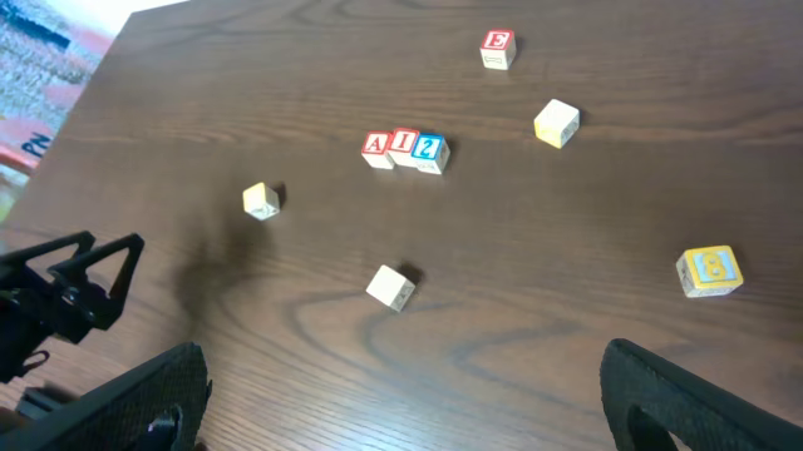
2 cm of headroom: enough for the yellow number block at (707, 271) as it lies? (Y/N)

N.

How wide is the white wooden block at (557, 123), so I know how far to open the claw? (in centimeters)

Roughly 4.0 cm.

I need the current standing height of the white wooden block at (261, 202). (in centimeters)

Roughly 3.1 cm.

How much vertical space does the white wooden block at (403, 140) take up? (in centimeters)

Roughly 3.1 cm.

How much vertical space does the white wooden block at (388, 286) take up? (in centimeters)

Roughly 3.1 cm.

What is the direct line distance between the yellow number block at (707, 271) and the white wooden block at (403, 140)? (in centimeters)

Roughly 29.4 cm.

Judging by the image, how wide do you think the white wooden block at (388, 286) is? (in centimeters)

Roughly 3.8 cm.

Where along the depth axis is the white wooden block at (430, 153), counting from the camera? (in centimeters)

Roughly 42.6 cm.

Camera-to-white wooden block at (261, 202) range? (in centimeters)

Roughly 48.6 cm.

